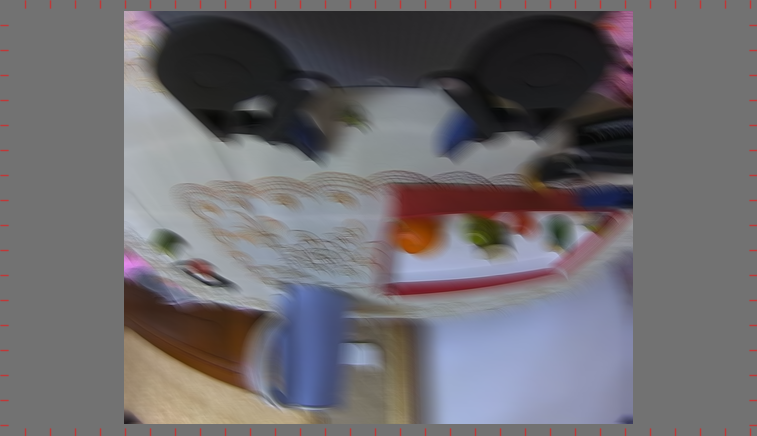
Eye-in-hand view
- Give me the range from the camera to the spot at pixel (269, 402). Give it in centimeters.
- approximately 23.8 cm
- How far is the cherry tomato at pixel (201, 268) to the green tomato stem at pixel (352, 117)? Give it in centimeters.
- approximately 36.6 cm
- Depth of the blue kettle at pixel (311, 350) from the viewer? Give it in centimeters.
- approximately 32.6 cm
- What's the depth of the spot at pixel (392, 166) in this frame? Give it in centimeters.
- approximately 17.6 cm
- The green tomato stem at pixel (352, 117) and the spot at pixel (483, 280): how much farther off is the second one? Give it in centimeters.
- approximately 18.5 cm
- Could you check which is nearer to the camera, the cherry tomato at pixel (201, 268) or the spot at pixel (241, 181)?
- the spot at pixel (241, 181)
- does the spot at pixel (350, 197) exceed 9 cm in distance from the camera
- yes
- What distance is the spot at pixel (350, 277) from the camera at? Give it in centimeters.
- approximately 34.8 cm
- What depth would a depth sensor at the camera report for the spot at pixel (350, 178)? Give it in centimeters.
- approximately 18.4 cm
